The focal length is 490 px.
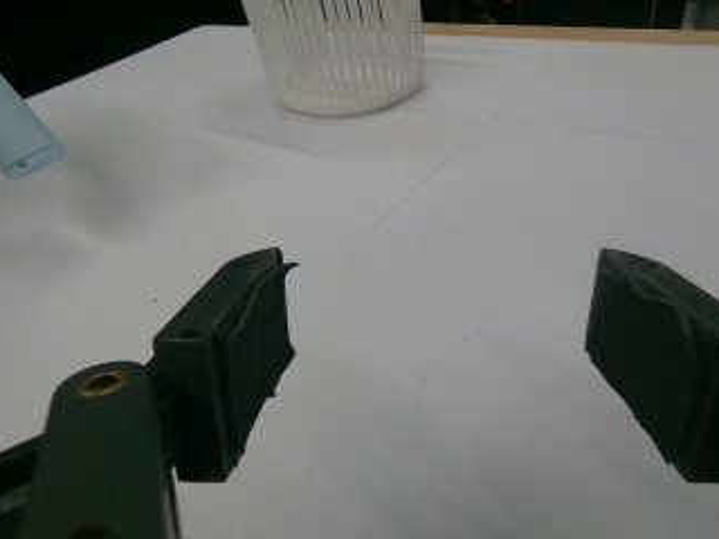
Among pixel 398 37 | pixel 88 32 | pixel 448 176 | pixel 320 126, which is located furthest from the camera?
pixel 88 32

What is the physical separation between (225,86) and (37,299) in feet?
0.914

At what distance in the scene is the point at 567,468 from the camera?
5.44 inches

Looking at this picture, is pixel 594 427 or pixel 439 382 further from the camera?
pixel 439 382

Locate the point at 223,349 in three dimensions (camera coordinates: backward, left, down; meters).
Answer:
(-0.075, 0.020, 0.012)

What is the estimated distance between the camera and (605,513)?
12.7 cm

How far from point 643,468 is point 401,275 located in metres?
0.117

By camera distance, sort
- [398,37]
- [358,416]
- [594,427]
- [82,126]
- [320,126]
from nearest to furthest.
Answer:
[594,427]
[358,416]
[398,37]
[320,126]
[82,126]

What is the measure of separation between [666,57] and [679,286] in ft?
1.107

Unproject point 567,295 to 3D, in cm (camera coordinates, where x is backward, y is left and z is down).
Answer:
(-18.6, -8.2, 1.0)

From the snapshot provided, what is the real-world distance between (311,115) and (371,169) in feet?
0.343

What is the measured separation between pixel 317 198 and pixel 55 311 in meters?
0.141

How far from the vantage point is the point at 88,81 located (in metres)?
0.555

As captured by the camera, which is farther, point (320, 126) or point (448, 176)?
point (320, 126)

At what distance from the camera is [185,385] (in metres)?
0.074

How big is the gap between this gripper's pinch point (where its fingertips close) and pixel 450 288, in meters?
0.094

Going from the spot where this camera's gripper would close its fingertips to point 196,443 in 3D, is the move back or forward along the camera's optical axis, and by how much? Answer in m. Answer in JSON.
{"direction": "back", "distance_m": 0.034}

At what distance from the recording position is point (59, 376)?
21.2 cm

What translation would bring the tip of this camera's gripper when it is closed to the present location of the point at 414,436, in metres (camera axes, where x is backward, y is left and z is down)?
(-0.046, 0.000, 0.046)

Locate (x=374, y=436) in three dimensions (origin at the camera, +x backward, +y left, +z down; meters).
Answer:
(-0.160, -0.005, 0.055)

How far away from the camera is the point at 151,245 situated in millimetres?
274

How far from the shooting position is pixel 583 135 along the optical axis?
272 mm

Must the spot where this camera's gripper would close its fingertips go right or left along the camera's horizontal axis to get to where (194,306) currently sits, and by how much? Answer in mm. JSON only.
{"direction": "left", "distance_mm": 45}

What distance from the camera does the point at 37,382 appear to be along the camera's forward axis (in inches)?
8.36

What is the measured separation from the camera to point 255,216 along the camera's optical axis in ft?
0.906

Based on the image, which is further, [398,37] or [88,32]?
[88,32]

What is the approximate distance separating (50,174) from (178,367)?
375 mm
